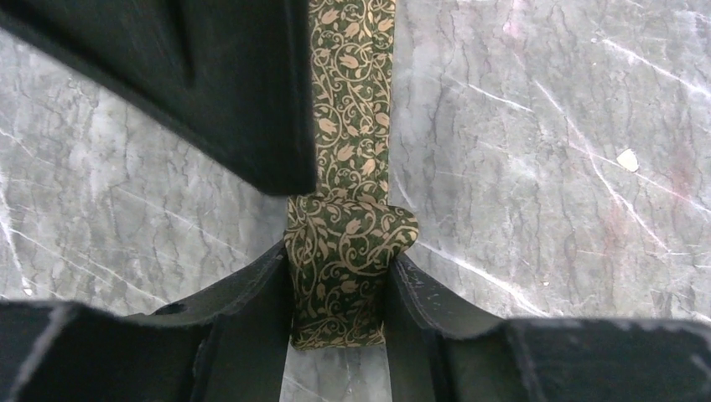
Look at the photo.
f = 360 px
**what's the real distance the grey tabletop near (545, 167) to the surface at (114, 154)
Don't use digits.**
nineteen centimetres

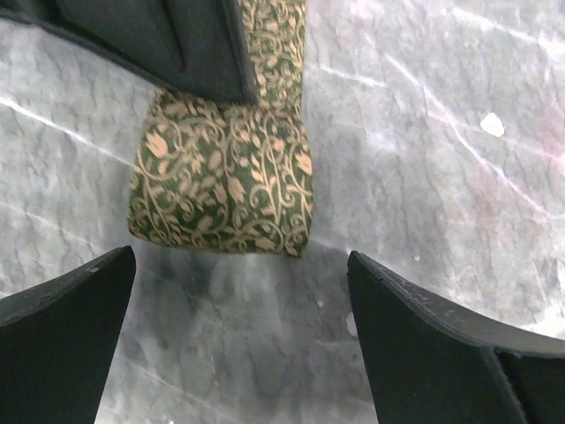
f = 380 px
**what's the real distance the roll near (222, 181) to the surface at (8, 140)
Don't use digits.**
twelve centimetres

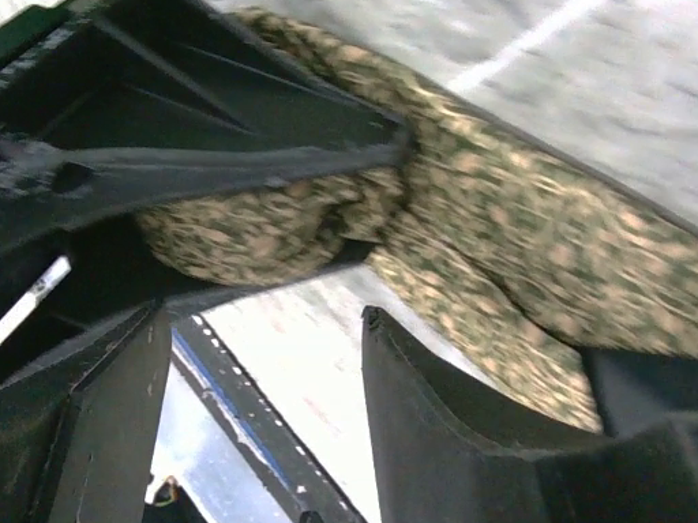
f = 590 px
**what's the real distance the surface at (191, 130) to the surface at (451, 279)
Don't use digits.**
eight centimetres

